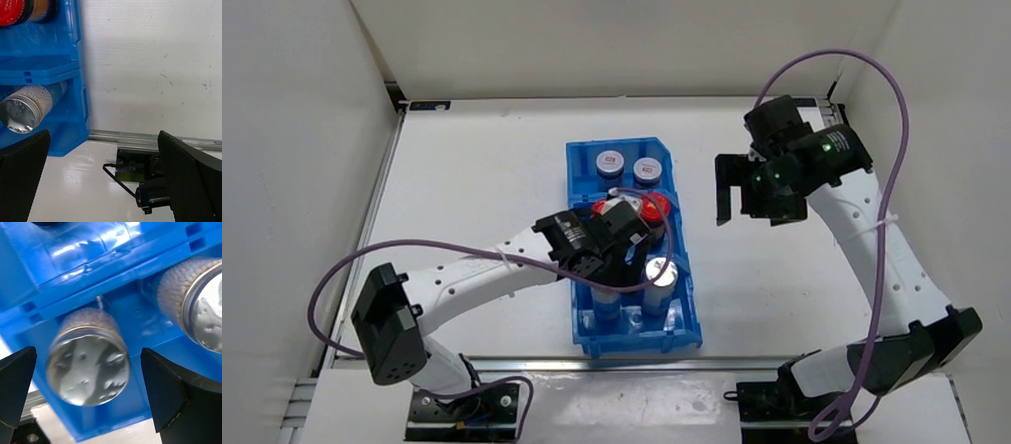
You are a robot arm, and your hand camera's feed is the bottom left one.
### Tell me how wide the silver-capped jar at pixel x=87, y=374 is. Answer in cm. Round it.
5

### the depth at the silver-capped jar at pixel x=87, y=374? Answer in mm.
124

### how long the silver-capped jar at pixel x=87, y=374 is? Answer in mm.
76

